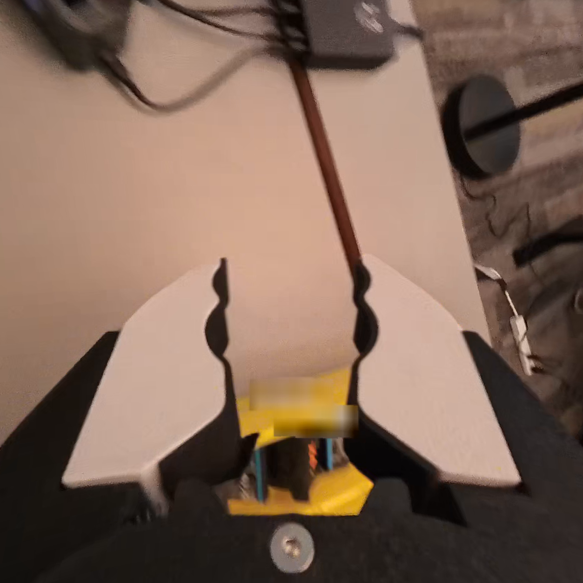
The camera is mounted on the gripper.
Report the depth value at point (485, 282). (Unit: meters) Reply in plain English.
The camera is separated from point (485, 282) by 1.513 meters.
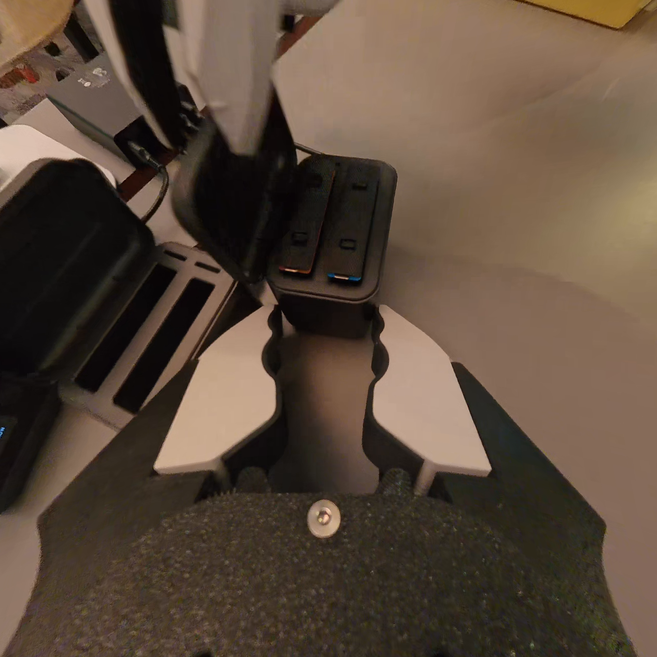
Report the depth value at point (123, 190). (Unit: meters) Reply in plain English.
The camera is separated from point (123, 190) by 0.210 meters.
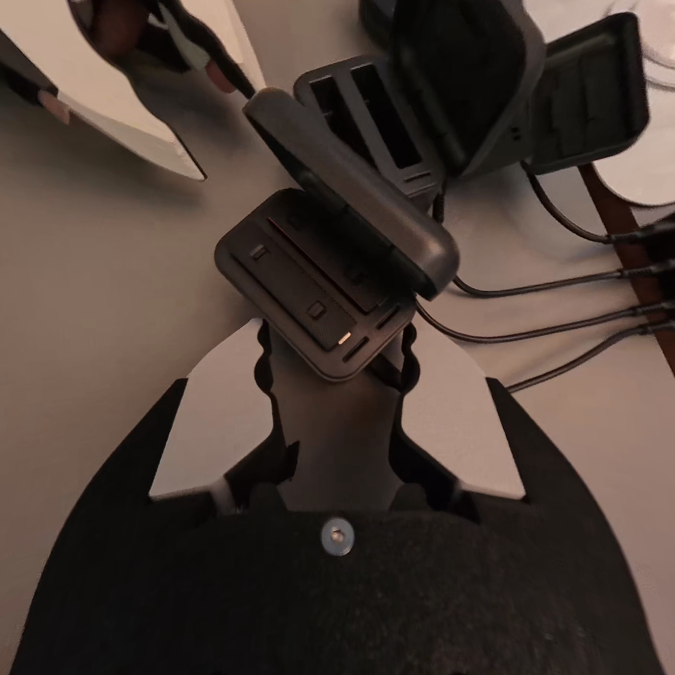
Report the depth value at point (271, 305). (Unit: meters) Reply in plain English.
The camera is separated from point (271, 305) by 0.106 meters.
